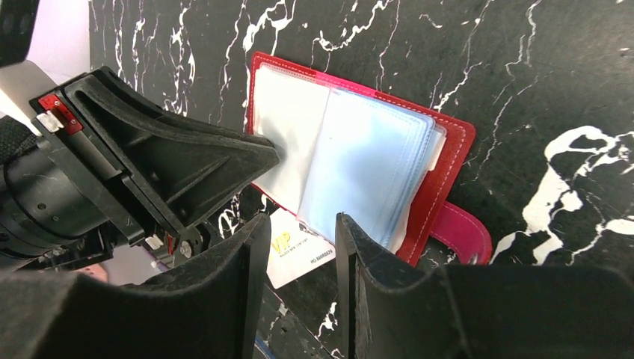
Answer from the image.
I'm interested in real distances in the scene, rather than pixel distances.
- range the point at <193, 55> to the point at <97, 66>: 26.5 cm
- sensor-to-printed credit card at <299, 250> distance: 24.9 cm
- the point at <290, 267> depth estimate: 26.0 cm
- lens-to-point at <355, 303> distance: 8.2 cm
- the point at <97, 66> distance to camera: 46.3 cm
